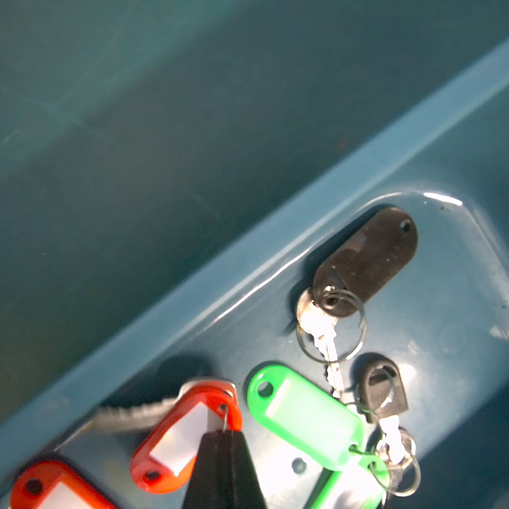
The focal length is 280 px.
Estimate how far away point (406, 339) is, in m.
0.113
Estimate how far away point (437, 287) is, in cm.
11.3
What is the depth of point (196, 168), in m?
0.103
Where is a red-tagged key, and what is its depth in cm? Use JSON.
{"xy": [207, 409], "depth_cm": 10.3}
